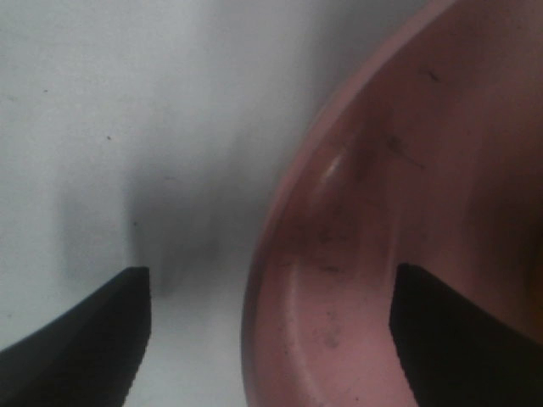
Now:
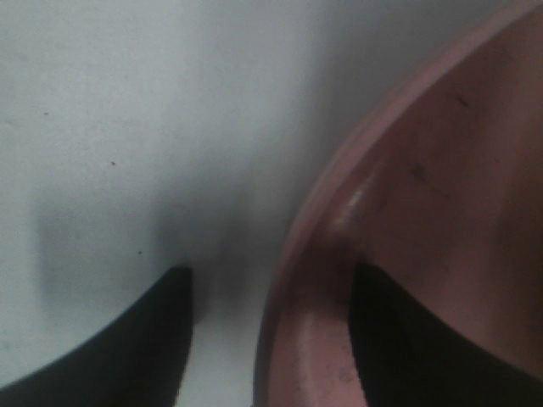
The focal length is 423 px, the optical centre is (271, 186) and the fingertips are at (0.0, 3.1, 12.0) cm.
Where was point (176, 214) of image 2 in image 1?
[169, 186]
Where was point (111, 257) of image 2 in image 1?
[112, 230]
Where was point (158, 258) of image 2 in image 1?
[152, 229]
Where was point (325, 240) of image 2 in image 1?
[303, 210]
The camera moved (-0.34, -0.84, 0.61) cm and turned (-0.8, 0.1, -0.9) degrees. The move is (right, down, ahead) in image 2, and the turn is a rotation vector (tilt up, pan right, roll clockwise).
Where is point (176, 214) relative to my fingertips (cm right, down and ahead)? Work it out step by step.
Match in image 1: (169, 186)
Lens distortion: small
With the camera's turn undone = (169, 186) rotated by (0.8, -0.1, 0.9) degrees = (168, 178)
Parallax in y = 178 - 214 = -36 px
Pixels from centre = 178 - 186 = -8 px
Depth = (focal length * move down - pixels from centre * move ahead) / parallax = (423 * (-0.84) - (-8) * 0.61) / (-36) = (-355.32 - (-4.88)) / (-36) = -350.44 / (-36) = 9.7 cm
Right of the camera = (x - centre x) * depth / focal length = (176 - 271) * 9.7 / 423 = -2.2 cm
Down from the camera = (y - centre y) * depth / focal length = (214 - 186) * 9.7 / 423 = 0.6 cm
Offset = (right, down, depth) - fingertips = (-2.2, 0.6, 9.7) - (0.0, 3.1, 12.0) = (-2.2, -2.5, -2.3) cm
Would the fingertips close on that exact spot? no
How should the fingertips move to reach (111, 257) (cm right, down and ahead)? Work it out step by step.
Match in image 1: (112, 230)
Lens distortion: small
With the camera's turn undone = (112, 230) rotated by (0.8, -0.1, 0.9) degrees = (111, 222)
Parallax in y = 222 - 257 = -35 px
Pixels from centre = 222 - 186 = 36 px
Depth = (focal length * move down - pixels from centre * move ahead) / parallax = (423 * (-0.84) - 36 * 0.61) / (-35) = (-355.32 - 21.96) / (-35) = -377.28 / (-35) = 10.8 cm
Right of the camera = (x - centre x) * depth / focal length = (111 - 271) * 10.8 / 423 = -4.1 cm
Down from the camera = (y - centre y) * depth / focal length = (257 - 186) * 10.8 / 423 = 1.8 cm
Offset = (right, down, depth) - fingertips = (-4.1, 1.8, 10.8) - (0.0, 3.1, 12.0) = (-4.1, -1.3, -1.2) cm
Would the fingertips close on that exact spot? maybe
